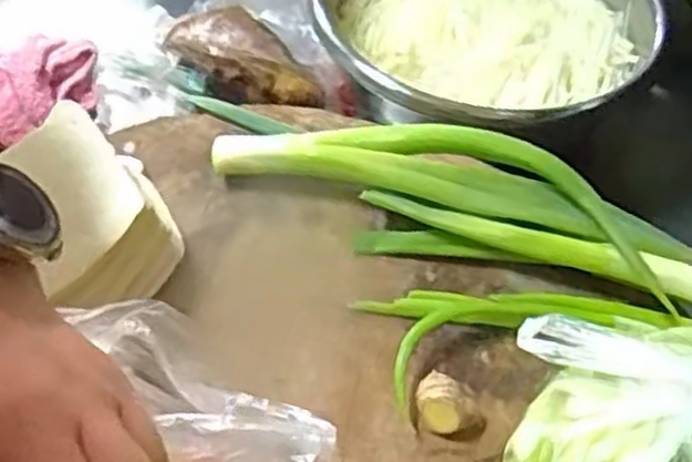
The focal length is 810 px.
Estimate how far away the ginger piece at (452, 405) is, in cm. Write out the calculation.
Edge pixels: (443, 372), (443, 438)
Physical span ≈ 3.0 cm
Apparent span = 438 − 372 = 66 px
Depth = focal length × physical span / apparent span = 810 × 3.0 / 66 = 36.8 cm
